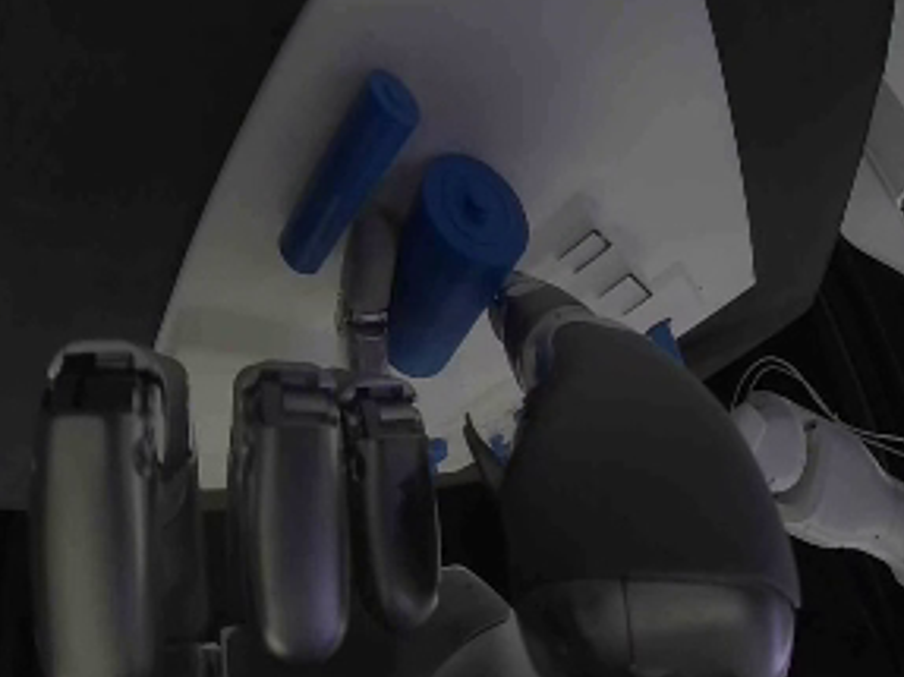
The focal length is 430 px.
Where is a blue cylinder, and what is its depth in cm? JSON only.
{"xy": [382, 114], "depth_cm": 9.0}
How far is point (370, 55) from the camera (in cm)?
9.0
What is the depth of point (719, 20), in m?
0.105
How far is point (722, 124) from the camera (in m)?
0.143
